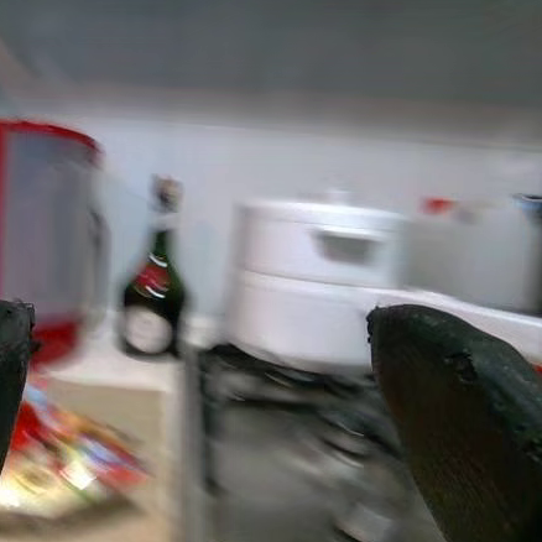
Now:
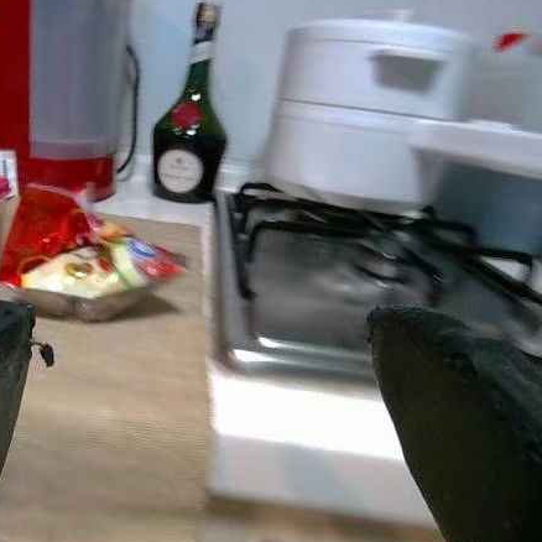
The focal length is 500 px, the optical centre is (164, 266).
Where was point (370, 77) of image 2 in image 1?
[317, 252]
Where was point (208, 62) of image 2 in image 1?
[172, 231]
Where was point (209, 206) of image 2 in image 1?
[175, 366]
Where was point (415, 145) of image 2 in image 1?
[363, 311]
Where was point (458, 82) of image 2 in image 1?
[395, 255]
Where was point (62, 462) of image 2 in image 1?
out of view
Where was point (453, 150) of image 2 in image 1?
hidden
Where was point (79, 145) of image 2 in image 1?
[47, 313]
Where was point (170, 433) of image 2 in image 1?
out of view
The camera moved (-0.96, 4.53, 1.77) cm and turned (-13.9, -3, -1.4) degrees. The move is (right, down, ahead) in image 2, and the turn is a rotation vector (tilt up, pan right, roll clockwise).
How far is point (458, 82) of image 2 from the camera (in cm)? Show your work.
In image 1: (395, 255)
Lens distortion: small
Corrected for the turn = (395, 255) rotated by (13.9, 3, 1.4) degrees = (438, 135)
Disparity in y = 135 - 82 = 53 px
Pixels from centre = 135 - 266 = -131 px
Depth = (focal length × move down - pixels from centre × move ahead) / disparity = (500 × 4.53 - (-131) × 1.77) / 53 = (2265 - (-231.87)) / 53 = 2496.87 / 53 = 47.1 cm
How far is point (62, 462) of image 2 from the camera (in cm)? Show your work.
In image 1: out of view, so can't triangulate
Estimated depth ≈ 21.7 cm
